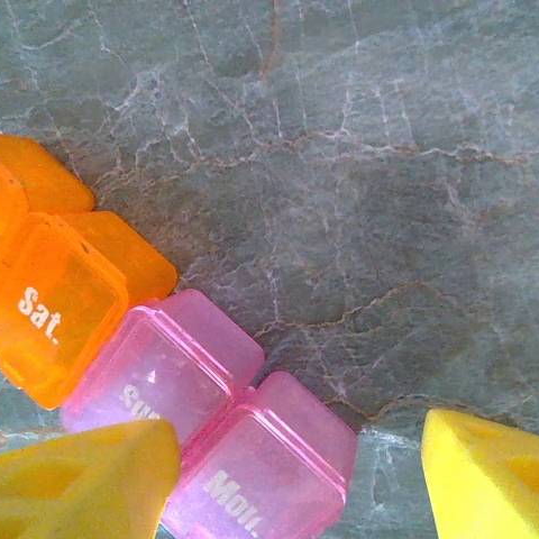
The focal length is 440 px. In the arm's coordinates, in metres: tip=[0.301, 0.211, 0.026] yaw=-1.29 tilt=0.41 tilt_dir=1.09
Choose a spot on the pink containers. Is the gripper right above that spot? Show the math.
Pink containers: at (172, 365)
Going straight down, the gripper lands at: (296, 430)
Offset right in the image: about -0.023 m
Offset up in the image: about 0.016 m
Image right, in the arm's axes = (cos(yaw), sin(yaw)) = (cos(-1.29), sin(-1.29)) = (0.277, -0.961)
Image up, in the arm's axes = (-sin(yaw), cos(yaw)) = (0.961, 0.277)
Move = offset right * image right + offset up * image up = -0.023 * (0.277, -0.961) + 0.016 * (0.961, 0.277) = (0.009, 0.027) m
New position = tip + move = (0.301, 0.211) + (0.009, 0.027) = (0.310, 0.238) m
Distance to move = sqrt(0.009^2 + 0.027^2) = 0.028 m
Lined up (within 0.02 m)? 0.028 >= 0.02, so no
